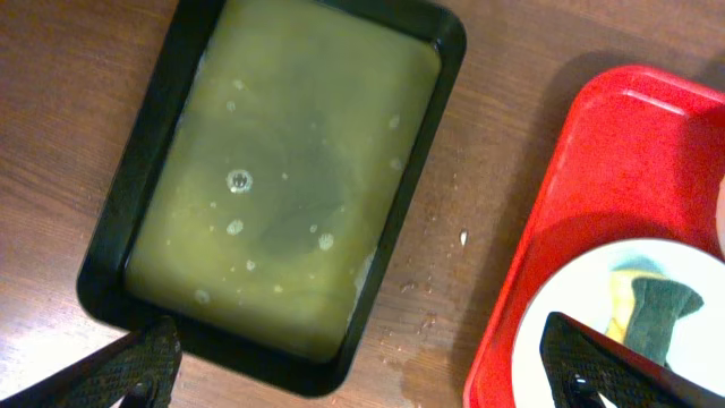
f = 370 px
Q: Work out how far the surface at x=39, y=51 is from the surface at x=129, y=108. Measure in millimeters. A rough figure will do.
A: 83mm
Q: Checking: how far is the surface at x=645, y=254 from my camera right now in millimeters? A rough figure will do.
A: 263mm
Q: What distance separates the surface at x=129, y=108 from the camera in millimeters? A rough figure will do.
A: 281mm
Q: Judging from the image, how far is the surface at x=645, y=254 from the surface at x=632, y=220 in millimeters? A rough figure will do.
A: 28mm
Q: If you stretched a string from the surface at x=437, y=51 straight to the surface at x=355, y=94, how long would it be in millimeters? A rough figure will do.
A: 70mm
Q: How far is the surface at x=437, y=51 from me, looking through this camera in millimeters? A rough figure will do.
A: 276mm
